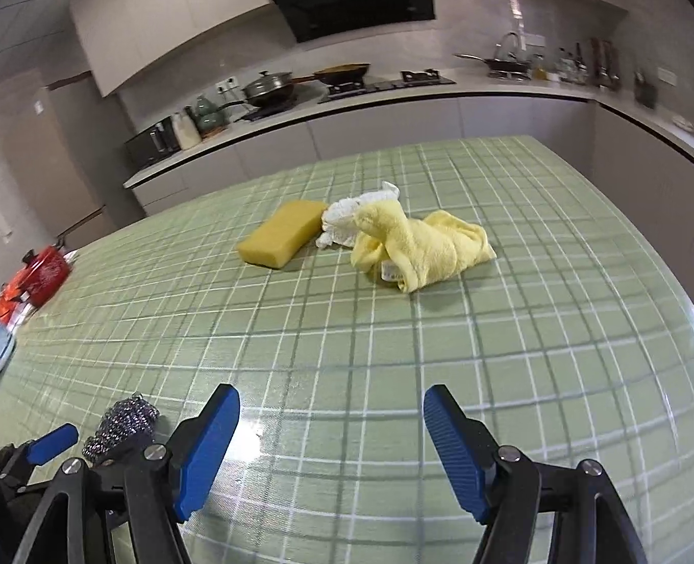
The spot at pixel (192, 180) closer than 730 millimeters to the lens? (Y/N)
N

Need depth of the spot at pixel (121, 82) from the camera. Answer in millimeters.
1336 millimeters

What's the z-distance of the spot at pixel (555, 277) from the camera? Answer in millimeters.
221 millimeters

the depth at the spot at pixel (371, 347)? Answer in millimeters.
216 millimeters

Please determine whether the spot at pixel (442, 277) is closer to the camera than the spot at pixel (469, 341). (Y/N)
N

From the camera, how far is the spot at pixel (75, 349)? Answer in millimeters.
305 millimeters

